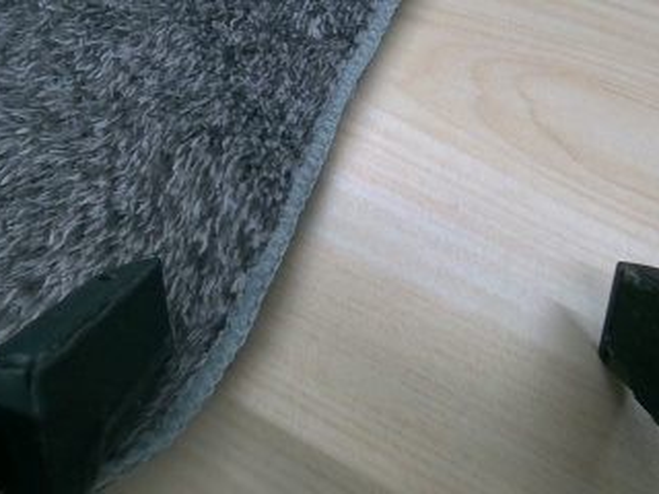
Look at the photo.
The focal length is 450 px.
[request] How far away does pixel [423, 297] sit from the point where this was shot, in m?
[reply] Maybe 0.101 m.
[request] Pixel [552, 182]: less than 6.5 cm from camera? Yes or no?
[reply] No.
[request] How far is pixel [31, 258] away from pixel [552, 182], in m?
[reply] My estimate is 0.123 m.
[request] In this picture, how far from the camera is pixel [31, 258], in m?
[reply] 0.097 m.
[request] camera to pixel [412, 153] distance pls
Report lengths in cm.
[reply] 11.7 cm or so.
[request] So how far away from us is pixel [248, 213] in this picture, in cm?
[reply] 9.7 cm.
